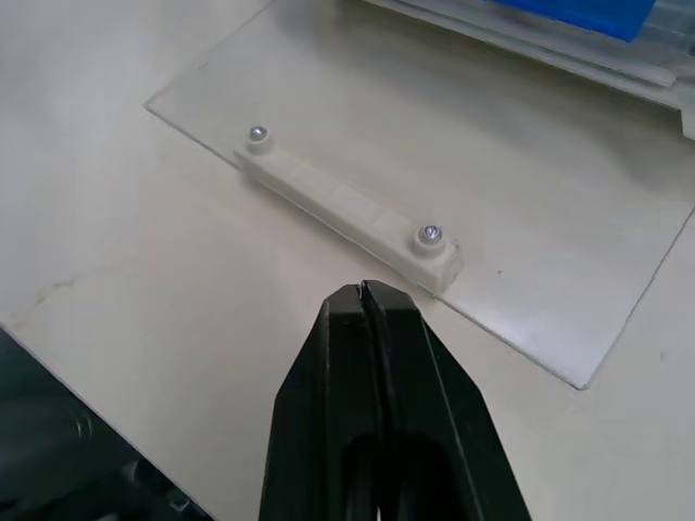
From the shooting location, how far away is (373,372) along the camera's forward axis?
6.5cm

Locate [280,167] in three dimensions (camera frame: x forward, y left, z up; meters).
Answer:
(0.209, 0.028, 0.044)

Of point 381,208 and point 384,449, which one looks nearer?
point 384,449

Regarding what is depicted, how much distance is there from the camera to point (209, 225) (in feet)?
0.729

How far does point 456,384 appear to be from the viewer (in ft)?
0.212

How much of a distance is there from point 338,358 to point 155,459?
0.136 metres

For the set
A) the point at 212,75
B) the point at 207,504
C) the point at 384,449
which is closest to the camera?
the point at 384,449

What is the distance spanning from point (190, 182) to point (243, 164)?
37mm

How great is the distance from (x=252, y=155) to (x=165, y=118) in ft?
0.306

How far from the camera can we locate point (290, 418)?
6.1 centimetres

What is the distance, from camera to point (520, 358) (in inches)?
6.53

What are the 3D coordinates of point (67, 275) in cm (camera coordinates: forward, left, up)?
(22.2, 14.1, -0.9)

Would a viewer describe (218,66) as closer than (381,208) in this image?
No

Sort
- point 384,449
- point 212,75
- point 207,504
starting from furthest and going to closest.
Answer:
point 212,75
point 207,504
point 384,449

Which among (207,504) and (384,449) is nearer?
(384,449)

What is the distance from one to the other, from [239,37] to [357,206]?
19.0 cm

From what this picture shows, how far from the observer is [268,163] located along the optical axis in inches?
8.32

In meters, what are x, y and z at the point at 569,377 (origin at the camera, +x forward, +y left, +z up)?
(0.159, -0.087, -0.045)

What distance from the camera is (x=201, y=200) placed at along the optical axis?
23.1cm

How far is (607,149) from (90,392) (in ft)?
0.854

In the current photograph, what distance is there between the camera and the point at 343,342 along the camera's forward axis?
0.069 metres

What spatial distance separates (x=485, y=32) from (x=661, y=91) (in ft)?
0.272

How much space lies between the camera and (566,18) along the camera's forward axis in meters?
0.177
